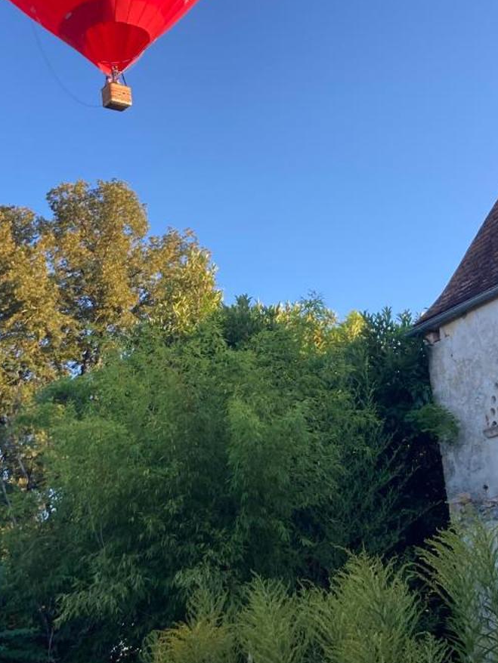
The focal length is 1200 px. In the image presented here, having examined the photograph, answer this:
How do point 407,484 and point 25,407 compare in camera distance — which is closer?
point 407,484

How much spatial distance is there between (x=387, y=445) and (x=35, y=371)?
11498 mm

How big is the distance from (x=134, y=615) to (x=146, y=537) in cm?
89

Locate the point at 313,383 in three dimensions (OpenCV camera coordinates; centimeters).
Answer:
(79, 64, 1512)

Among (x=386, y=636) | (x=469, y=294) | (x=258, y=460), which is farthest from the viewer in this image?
(x=469, y=294)

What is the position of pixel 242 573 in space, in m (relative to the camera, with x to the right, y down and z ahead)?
(-0.08, 2.50, 12.58)

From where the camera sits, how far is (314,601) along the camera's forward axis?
4.56 m

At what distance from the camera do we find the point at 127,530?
12713 millimetres

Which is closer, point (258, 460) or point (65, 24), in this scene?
point (65, 24)

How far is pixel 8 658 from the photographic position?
13362 mm

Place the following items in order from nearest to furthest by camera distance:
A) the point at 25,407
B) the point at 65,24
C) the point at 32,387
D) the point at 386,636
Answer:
the point at 386,636
the point at 65,24
the point at 25,407
the point at 32,387

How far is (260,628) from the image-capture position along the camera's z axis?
14.1ft

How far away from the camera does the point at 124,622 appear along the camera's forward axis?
1290 cm

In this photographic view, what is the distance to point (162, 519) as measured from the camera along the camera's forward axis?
40.8 ft

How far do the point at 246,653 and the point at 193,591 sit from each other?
6.36 meters

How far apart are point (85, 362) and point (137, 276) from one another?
2604mm

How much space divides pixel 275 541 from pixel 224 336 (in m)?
5.84

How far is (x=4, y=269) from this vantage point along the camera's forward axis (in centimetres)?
2579

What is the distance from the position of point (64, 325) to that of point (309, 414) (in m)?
12.9

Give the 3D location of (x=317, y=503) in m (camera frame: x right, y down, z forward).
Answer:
(0.75, 1.92, 13.67)

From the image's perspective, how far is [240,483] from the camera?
493 inches

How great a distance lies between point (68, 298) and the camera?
88.0ft

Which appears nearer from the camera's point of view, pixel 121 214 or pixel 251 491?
pixel 251 491
